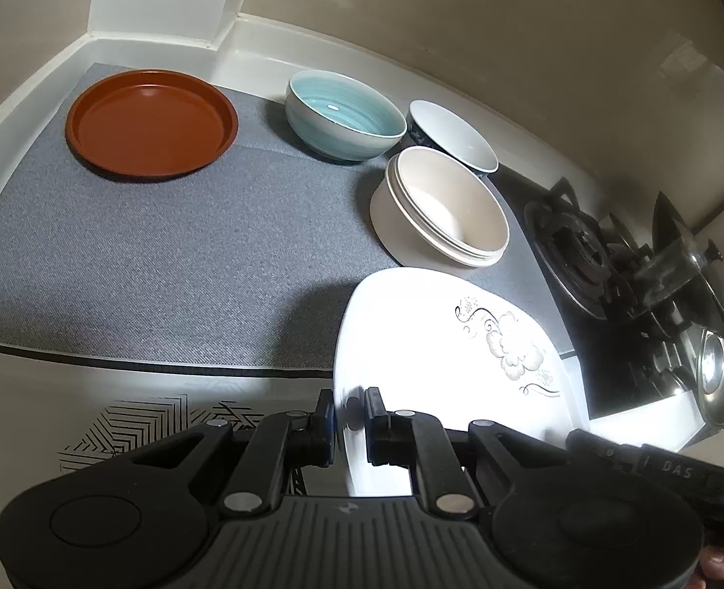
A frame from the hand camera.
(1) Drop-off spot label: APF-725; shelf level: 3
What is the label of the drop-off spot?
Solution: It's APF-725.
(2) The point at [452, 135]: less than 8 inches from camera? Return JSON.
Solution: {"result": false}
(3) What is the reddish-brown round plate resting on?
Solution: It is resting on the grey mat.
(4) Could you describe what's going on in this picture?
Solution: A black gripper is holding a white plate with a floral design over a kitchen counter. Several bowls and a reddish-brown plate sit on a grey mat, with a stove and some metal cookware off to the right.
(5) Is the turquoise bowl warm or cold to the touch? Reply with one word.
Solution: Unknown
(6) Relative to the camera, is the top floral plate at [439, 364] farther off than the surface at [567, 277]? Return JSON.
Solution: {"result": false}
